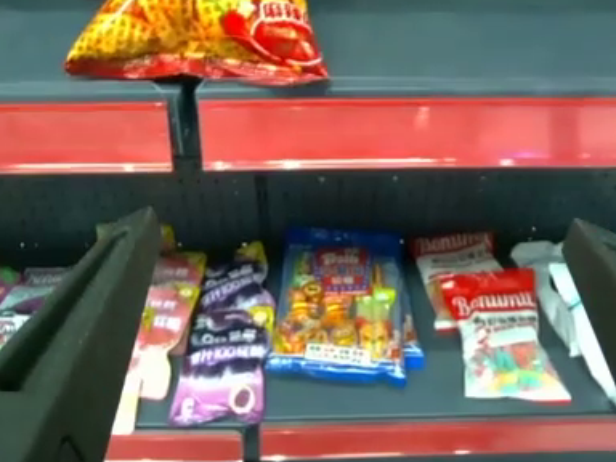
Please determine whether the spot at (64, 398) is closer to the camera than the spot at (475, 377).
yes
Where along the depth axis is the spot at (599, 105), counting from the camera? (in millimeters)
about 304 millimeters
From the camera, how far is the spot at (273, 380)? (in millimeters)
about 608 millimeters
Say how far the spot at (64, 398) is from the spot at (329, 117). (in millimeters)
about 250 millimeters
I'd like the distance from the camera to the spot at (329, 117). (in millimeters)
about 307 millimeters
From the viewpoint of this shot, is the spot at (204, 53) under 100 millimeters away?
no
